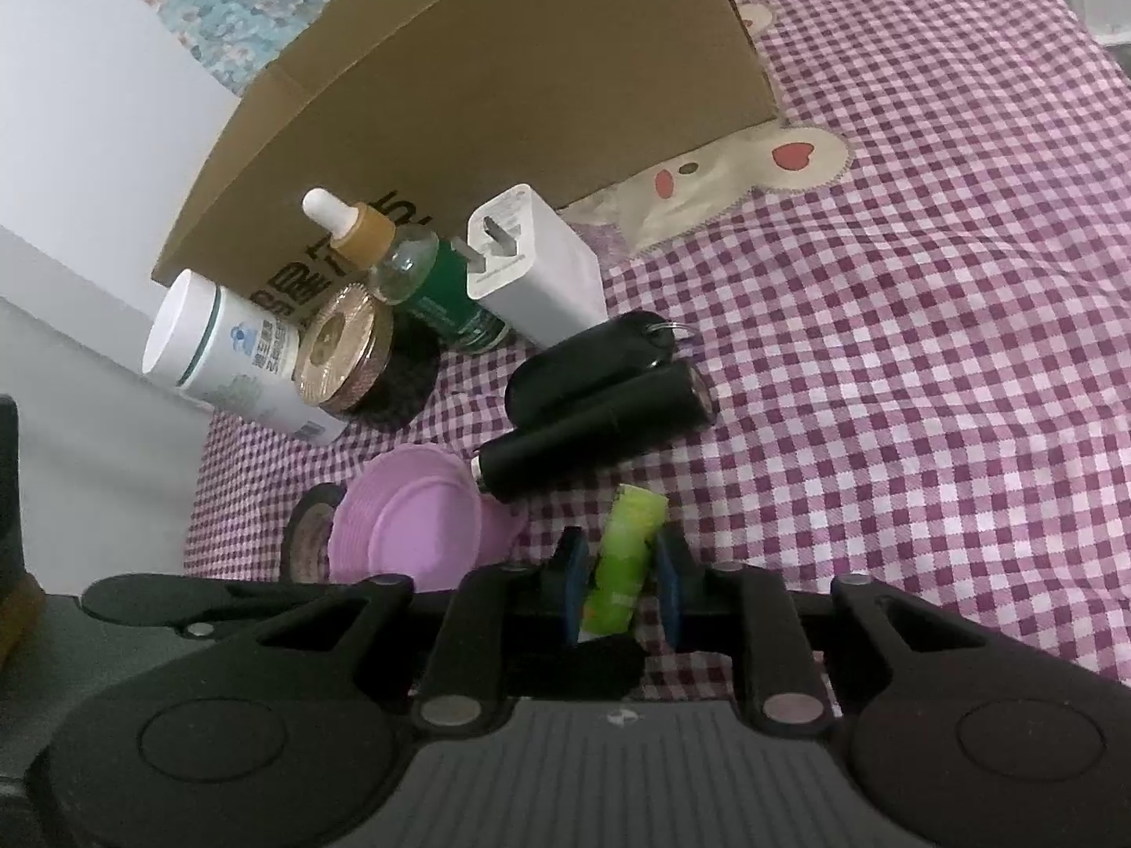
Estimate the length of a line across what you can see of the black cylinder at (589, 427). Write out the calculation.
Real size ~ 2.1 cm
Endpoints: (578, 402), (606, 466)
Apparent size = sqrt((606 - 578)**2 + (466 - 402)**2) = 70 px
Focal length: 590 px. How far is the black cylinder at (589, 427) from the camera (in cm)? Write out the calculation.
Distance from the camera = focal length * real size / apparent size = 590 * 2.1 / 70 = 17.7 cm
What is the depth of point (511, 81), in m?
0.184
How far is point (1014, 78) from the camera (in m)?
0.162
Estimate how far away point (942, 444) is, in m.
0.138
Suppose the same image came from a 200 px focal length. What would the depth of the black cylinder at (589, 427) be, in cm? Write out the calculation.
Distance from the camera = focal length * real size / apparent size = 200 * 2.1 / 70 = 6.0 cm
